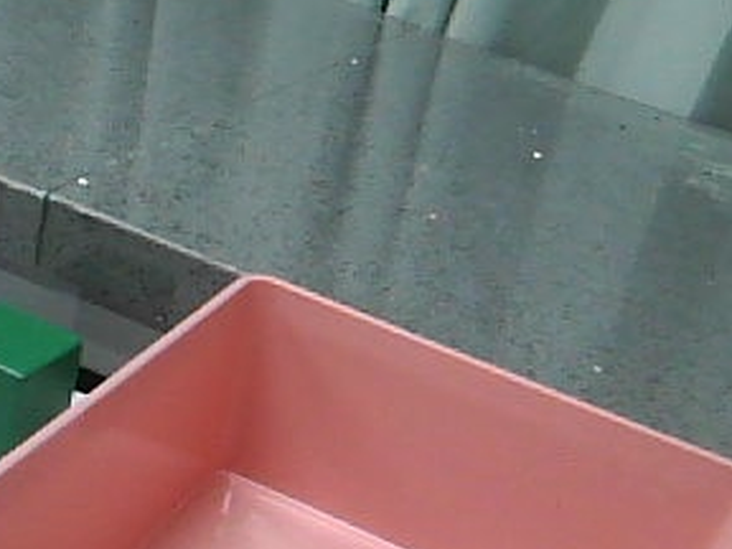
Operator: Give me the range from the camera to point (49, 263). Report lengths in centimeters. Tell me briefly.
Robot: The distance from the camera to point (49, 263) is 59.5 cm.
Operator: Find the real distance, not the image one, between point (49, 263) and point (705, 491). Report lengths in centimeters. Tell me briefly.
Robot: Point (49, 263) and point (705, 491) sit about 31.5 cm from each other.
Operator: Which is at less depth: point (418, 153) or point (705, 491)? Tell me briefly.
Robot: Between point (418, 153) and point (705, 491), the one that comes first in depth is point (705, 491).
Operator: point (118, 443) vs point (334, 153), which is further away
Tell me briefly.
Robot: Measured from the camera, the farther of point (118, 443) and point (334, 153) is point (334, 153).
